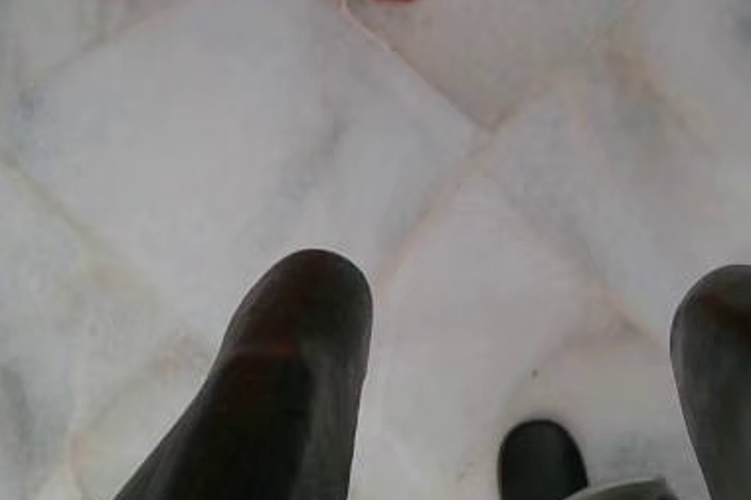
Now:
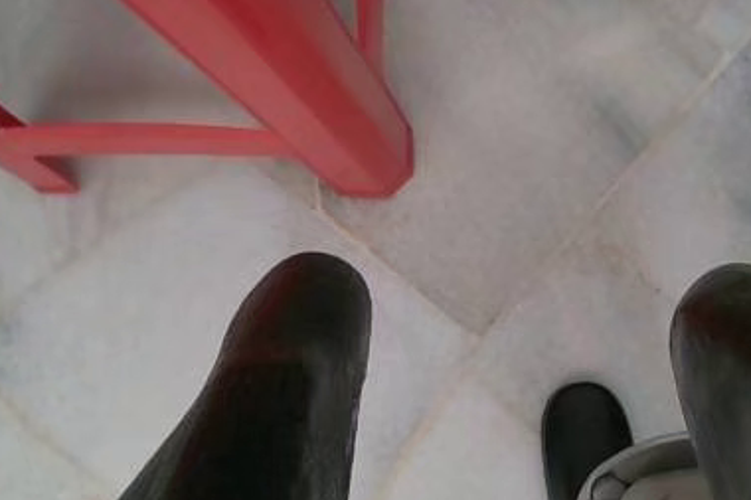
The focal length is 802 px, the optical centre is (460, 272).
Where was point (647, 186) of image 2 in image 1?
[658, 4]
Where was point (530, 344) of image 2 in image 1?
[539, 142]
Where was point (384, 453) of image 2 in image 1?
[391, 237]
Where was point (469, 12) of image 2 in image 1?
out of view
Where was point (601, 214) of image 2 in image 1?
[613, 27]
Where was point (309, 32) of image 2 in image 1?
out of view
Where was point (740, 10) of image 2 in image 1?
out of view
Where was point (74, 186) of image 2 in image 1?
out of view
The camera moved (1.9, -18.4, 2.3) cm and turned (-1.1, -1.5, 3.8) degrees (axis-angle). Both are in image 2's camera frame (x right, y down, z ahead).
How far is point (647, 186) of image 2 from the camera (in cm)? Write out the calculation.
In image 1: (658, 4)
Lens distortion: small
Corrected for the turn = (658, 4) rotated by (1.1, 1.5, -3.8) degrees = (663, -28)
Disparity in y = -28 - 186 = -214 px
Pixels from centre = -28 - 272 = -300 px
Depth = (focal length * move down - pixels from centre * move ahead) / disparity = (802 * (-18.4) - (-300) * 2.3) / (-214) = (-14756.8 - (-690)) / (-214) = -14066.8 / (-214) = 65.7 cm
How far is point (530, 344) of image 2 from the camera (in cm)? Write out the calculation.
In image 1: (539, 142)
Lens distortion: small
Corrected for the turn = (539, 142) rotated by (1.1, 1.5, -3.8) degrees = (551, 120)
Disparity in y = 120 - 344 = -224 px
Pixels from centre = 120 - 272 = -152 px
Depth = (focal length * move down - pixels from centre * move ahead) / disparity = (802 * (-18.4) - (-152) * 2.3) / (-224) = (-14756.8 - (-349.6)) / (-224) = -14407.2 / (-224) = 64.3 cm
